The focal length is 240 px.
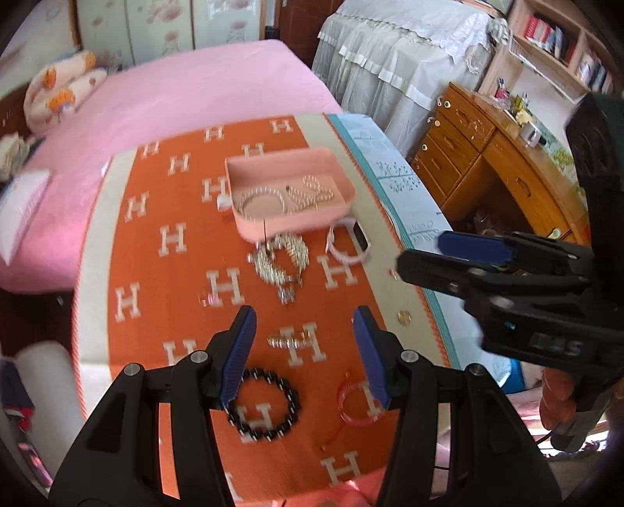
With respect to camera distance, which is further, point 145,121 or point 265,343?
point 145,121

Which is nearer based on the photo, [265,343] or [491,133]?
[265,343]

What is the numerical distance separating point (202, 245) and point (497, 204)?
146.0 centimetres

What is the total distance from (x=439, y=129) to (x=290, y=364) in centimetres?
125.0

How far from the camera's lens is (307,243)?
0.339 meters

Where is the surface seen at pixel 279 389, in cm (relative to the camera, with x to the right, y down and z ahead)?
(-3.0, 16.4, 23.7)

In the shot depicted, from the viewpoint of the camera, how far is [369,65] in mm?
1173

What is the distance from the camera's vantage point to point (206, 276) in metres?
0.298

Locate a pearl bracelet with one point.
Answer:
(259, 197)

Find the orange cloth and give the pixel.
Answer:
(172, 273)

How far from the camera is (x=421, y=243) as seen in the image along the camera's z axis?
364 mm

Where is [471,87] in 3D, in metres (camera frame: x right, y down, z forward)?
(0.937, -0.894, 0.892)

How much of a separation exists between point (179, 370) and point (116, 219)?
39.7 cm

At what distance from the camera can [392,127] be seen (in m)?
1.199

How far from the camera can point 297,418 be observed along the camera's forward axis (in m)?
0.218

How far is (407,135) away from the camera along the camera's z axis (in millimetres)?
1235

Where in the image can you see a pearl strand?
(316, 191)

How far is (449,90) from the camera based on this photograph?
0.821 metres

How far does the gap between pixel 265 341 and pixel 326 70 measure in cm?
234.4

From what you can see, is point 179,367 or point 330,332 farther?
point 330,332
